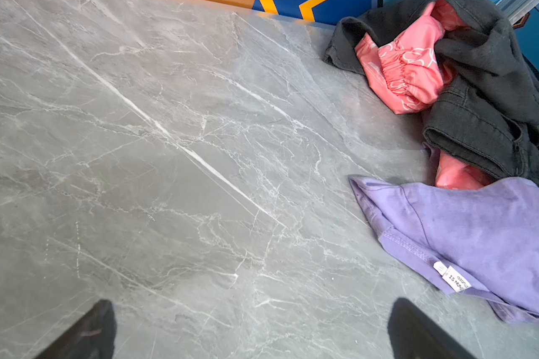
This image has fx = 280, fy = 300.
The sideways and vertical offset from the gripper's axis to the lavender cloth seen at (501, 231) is 28.6 centimetres to the right and 13.2 centimetres down.
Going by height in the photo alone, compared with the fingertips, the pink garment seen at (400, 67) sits higher.
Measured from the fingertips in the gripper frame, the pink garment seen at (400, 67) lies 22.6 centimetres to the right, 0.6 centimetres up and 37.7 centimetres forward.
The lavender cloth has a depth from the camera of 32.5 centimetres.
